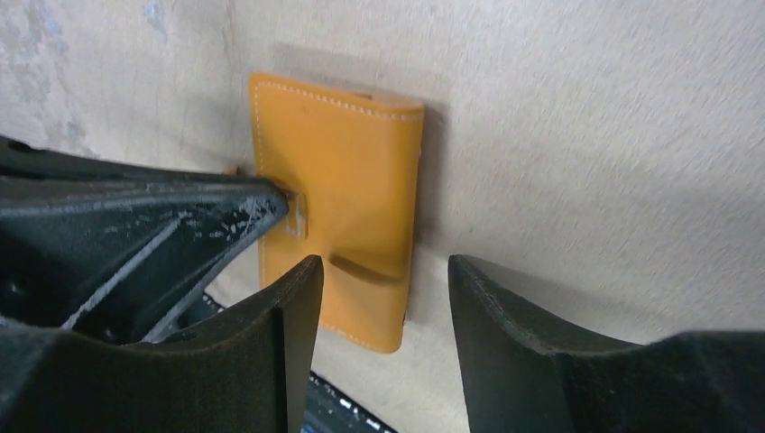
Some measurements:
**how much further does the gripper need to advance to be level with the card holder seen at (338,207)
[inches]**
0.4 in

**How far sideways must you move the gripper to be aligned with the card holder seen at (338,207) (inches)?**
0.7 in to the left

